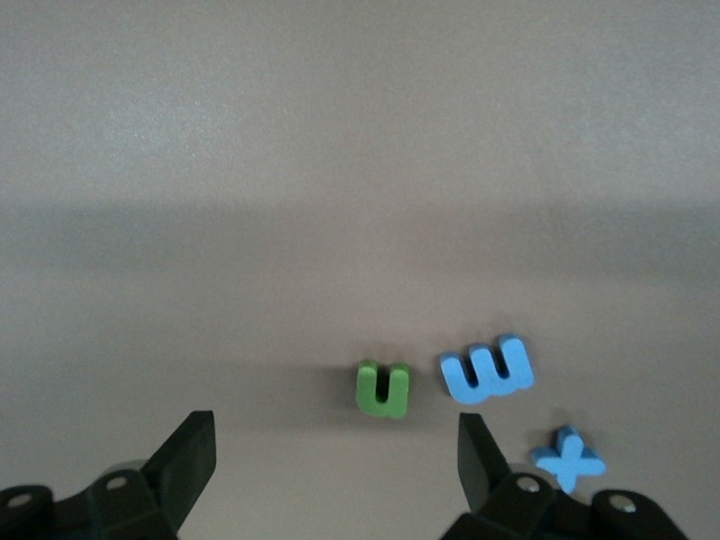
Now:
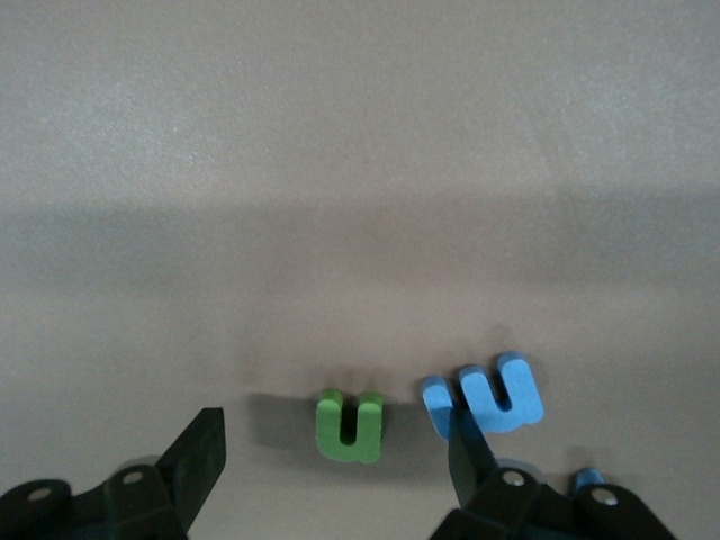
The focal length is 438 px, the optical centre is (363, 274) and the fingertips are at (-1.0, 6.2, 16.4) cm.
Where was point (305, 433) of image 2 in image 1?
[345, 395]
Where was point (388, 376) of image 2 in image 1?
[414, 350]
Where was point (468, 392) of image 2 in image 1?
[476, 364]
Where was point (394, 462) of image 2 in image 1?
[416, 419]
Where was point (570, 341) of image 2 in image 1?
[557, 326]
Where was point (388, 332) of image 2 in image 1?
[415, 316]
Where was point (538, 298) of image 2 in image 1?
[532, 292]
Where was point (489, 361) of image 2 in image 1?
[493, 340]
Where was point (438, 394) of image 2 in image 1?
[452, 365]
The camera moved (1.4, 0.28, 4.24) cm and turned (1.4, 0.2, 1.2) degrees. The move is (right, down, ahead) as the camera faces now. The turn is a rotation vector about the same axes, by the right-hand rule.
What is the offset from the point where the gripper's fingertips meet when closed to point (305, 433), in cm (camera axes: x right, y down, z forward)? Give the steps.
Match in image 1: (345, 395)
Lens distortion: small
Corrected for the turn = (345, 395) rotated by (-1.4, -0.2, -1.2) degrees = (346, 407)
Shift in x = 346 - 305 = 41 px
Pixels from centre = 346 - 363 = -17 px
Depth = (focal length × move right - pixels from centre × move ahead) / shift = (438 × 1.4 - (-17) × 4.24) / 41 = (613.2 - (-72.08)) / 41 = 685.28 / 41 = 16.7 cm
Right of the camera = (x - centre x) × depth / focal length = (305 - 363) × 16.7 / 438 = -2.2 cm
Down from the camera = (y - centre y) × depth / focal length = (433 - 274) × 16.7 / 438 = 6.1 cm
From the fingertips = (right, down, depth) - fingertips = (-2.2, 6.1, 16.7) - (-1.0, 6.2, 16.4) = (-1.2, -0.1, 0.3) cm
Is that point where the fingertips would close? yes
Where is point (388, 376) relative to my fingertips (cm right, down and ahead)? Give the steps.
Match in image 1: (414, 350)
Lens distortion: small
Corrected for the turn = (414, 350) rotated by (-1.4, -0.2, -1.2) degrees = (414, 360)
Shift in x = 414 - 388 = 26 px
Pixels from centre = 414 - 363 = 51 px
Depth = (focal length × move right - pixels from centre × move ahead) / shift = (438 × 1.4 - 51 × 4.24) / 26 = (613.2 - 216.24) / 26 = 396.96 / 26 = 15.3 cm
Right of the camera = (x - centre x) × depth / focal length = (388 - 363) × 15.3 / 438 = 0.9 cm
Down from the camera = (y - centre y) × depth / focal length = (376 - 274) × 15.3 / 438 = 3.6 cm
From the fingertips = (right, down, depth) - fingertips = (0.9, 3.6, 15.3) - (-1.0, 6.2, 16.4) = (1.9, -2.6, -1.1) cm
Is that point where the fingertips would close? no
